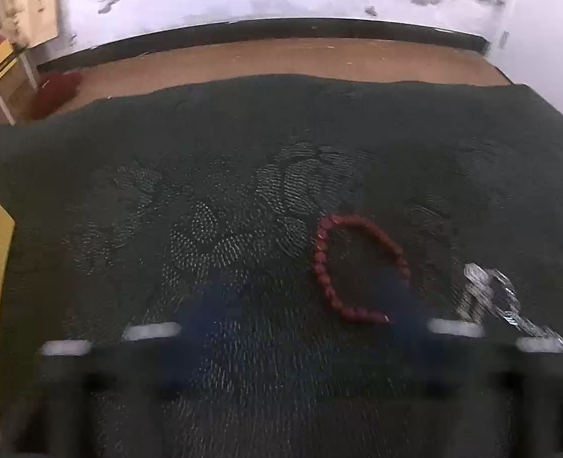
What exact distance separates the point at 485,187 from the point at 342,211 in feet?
0.42

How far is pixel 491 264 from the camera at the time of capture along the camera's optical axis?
173 mm

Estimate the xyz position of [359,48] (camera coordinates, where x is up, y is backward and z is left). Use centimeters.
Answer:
(82.3, -120.7, -35.6)

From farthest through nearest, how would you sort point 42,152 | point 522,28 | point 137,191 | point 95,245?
point 522,28
point 42,152
point 137,191
point 95,245

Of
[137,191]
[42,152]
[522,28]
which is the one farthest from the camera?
[522,28]

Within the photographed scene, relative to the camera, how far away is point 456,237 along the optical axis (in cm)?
18.5

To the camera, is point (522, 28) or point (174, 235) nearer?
point (174, 235)

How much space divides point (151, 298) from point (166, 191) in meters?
0.08

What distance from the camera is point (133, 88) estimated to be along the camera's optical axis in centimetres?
104.8

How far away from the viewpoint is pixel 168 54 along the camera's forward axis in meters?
1.18

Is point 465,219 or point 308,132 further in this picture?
point 308,132

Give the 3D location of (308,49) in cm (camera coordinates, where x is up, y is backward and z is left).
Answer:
(78.2, -118.3, -11.1)

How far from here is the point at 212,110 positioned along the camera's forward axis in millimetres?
253

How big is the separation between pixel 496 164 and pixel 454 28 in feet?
5.20

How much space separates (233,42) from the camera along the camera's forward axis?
1221 mm

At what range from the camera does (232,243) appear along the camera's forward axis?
18.5 cm

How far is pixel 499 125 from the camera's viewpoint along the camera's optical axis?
0.833 ft

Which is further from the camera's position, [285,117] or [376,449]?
[285,117]

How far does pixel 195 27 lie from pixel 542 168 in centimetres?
140.8

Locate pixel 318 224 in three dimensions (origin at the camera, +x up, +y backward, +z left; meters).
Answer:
(0.003, -0.192, -0.023)

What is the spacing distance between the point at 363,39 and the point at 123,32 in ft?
3.86

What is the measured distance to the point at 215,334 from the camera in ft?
0.51

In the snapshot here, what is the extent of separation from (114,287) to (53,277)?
0.177ft
